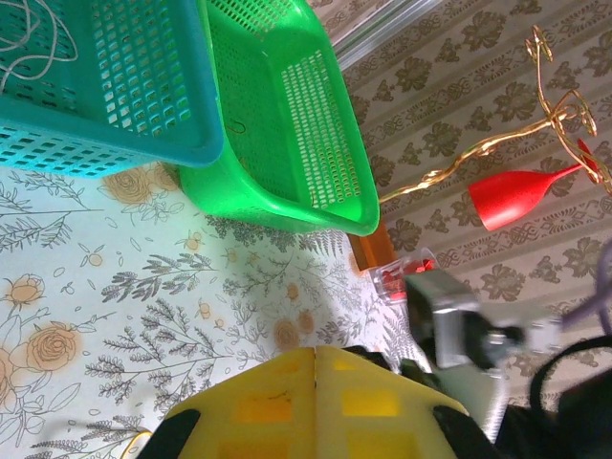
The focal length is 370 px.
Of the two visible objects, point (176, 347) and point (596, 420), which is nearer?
point (596, 420)

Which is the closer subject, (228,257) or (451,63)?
(228,257)

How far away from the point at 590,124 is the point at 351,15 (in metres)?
0.476

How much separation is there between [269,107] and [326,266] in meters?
0.241

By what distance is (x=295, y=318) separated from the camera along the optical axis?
42.2cm

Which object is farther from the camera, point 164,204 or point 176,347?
point 164,204

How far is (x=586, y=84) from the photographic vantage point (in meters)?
0.574

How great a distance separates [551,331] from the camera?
17.1cm

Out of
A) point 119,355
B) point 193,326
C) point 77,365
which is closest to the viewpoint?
point 77,365

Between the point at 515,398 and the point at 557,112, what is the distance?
479mm

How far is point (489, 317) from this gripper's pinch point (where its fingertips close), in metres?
0.111

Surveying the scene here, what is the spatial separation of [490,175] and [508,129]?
82 mm

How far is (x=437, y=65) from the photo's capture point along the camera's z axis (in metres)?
0.690

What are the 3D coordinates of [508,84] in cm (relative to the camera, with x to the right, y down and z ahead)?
(34.0, -24.8, 63.0)

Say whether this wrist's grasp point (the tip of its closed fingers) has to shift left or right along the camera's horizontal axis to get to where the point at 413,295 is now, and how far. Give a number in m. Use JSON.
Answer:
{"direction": "right", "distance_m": 0.053}

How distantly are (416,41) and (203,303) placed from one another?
2.110ft

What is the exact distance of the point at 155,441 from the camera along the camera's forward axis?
0.184 ft

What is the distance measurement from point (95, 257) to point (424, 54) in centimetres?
67.1

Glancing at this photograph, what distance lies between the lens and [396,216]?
751 mm

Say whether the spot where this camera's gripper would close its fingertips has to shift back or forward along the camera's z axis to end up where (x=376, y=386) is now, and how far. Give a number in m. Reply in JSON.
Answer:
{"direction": "back", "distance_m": 0.022}

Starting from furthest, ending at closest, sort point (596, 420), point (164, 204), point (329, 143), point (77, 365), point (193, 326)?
point (329, 143) > point (164, 204) > point (193, 326) > point (77, 365) > point (596, 420)

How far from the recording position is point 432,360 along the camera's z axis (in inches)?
7.59

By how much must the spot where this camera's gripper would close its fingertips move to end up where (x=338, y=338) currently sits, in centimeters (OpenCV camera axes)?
(3.5, 10.2, 37.8)

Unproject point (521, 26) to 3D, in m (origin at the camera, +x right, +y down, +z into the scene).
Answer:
(0.354, -0.340, 0.614)

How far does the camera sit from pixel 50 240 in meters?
0.249

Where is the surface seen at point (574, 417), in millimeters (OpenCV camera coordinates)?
(137, 97, 191)

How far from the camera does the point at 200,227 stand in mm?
359
